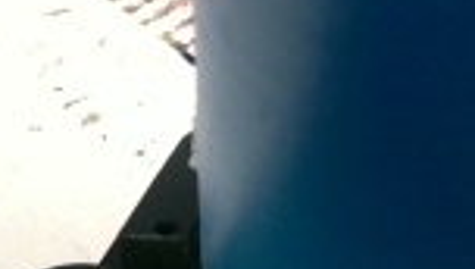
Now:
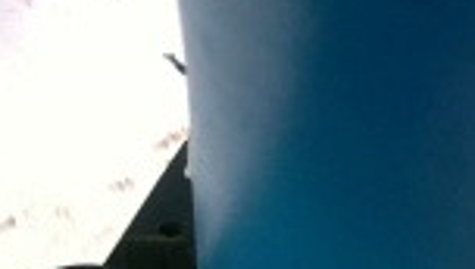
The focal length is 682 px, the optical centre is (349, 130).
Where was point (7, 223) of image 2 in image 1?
out of view
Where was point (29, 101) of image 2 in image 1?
out of view
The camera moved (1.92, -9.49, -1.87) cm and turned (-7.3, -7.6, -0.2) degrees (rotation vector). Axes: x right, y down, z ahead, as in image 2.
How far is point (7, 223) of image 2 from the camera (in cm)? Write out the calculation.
Match in image 1: out of view, so can't triangulate
Estimated depth ≈ 25.7 cm
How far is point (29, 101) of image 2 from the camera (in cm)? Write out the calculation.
Match in image 1: out of view, so can't triangulate
Estimated depth ≈ 29.9 cm
